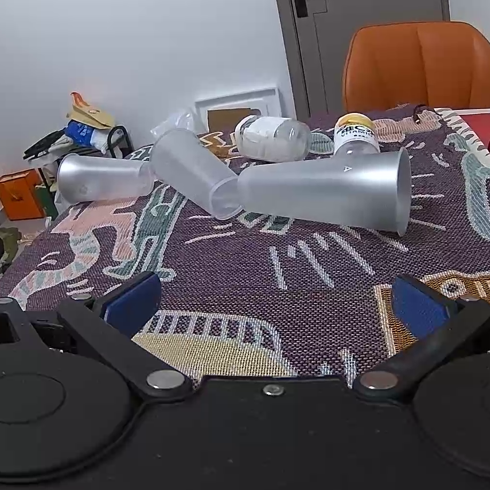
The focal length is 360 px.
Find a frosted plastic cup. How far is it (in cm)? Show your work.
Position in the image: (180, 159)
Edges: (181, 193), (216, 157)
Apparent size = √((216 − 181)² + (193 − 157)²) = 50 px
Physical size ≈ 6.3 cm
Distance from the camera = focal length × physical size ÷ apparent size = 360 × 6.3 ÷ 50 = 45.4 cm
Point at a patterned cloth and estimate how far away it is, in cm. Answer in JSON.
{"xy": [272, 296], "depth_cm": 30.6}
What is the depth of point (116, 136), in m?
1.826
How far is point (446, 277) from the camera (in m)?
0.271
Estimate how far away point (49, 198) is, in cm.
192.0
